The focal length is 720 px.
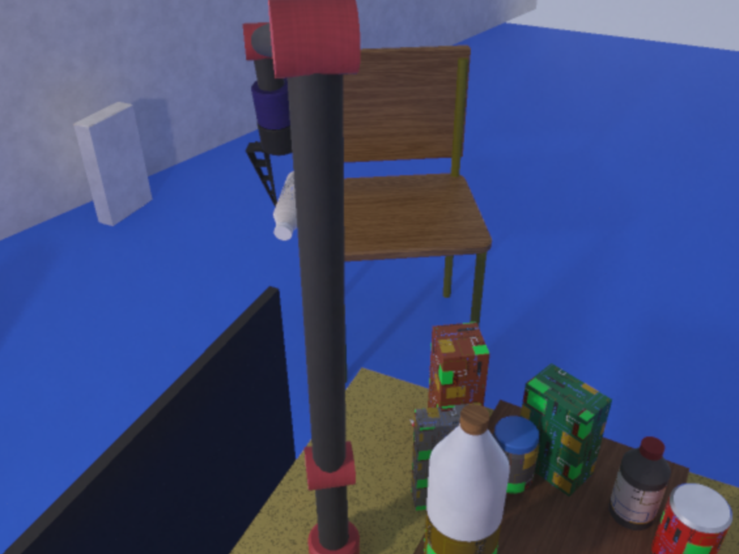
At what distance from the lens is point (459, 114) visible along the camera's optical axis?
205.1 centimetres

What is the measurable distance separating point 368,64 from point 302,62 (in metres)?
1.55

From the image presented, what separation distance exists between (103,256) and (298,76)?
7.744 ft

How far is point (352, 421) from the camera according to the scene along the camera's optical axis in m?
1.16

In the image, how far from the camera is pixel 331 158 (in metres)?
0.54

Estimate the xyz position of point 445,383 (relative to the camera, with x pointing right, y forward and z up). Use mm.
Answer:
(111, 1049, -156)

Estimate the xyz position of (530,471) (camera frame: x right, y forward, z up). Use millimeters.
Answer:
(229, 1018, -276)

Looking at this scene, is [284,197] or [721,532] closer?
[721,532]

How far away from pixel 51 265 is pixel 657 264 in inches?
86.56

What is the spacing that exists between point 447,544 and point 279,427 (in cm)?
65.4

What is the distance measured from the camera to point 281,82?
107.9 centimetres

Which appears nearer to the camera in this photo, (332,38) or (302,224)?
(332,38)

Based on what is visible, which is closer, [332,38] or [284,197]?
[332,38]

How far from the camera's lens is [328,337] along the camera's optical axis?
672 mm

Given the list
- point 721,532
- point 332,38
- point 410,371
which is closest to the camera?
point 332,38

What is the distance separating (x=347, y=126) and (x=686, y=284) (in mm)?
1328

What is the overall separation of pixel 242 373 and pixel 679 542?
2.321 feet

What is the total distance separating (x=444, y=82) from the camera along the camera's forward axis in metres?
2.00

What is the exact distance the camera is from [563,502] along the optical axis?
1.03m

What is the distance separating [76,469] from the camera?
184.6 cm

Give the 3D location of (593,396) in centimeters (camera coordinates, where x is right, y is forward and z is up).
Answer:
(30.8, 98.3, -16.5)

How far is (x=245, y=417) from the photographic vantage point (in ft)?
4.17

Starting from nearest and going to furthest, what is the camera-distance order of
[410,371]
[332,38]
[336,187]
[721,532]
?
[332,38]
[336,187]
[721,532]
[410,371]
